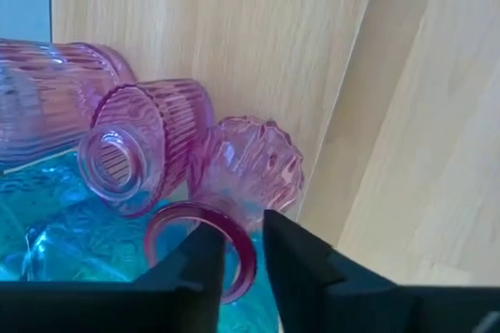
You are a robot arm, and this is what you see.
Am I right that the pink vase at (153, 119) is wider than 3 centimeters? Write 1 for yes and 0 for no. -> 1
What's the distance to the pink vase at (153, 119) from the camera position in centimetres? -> About 13.2 centimeters.
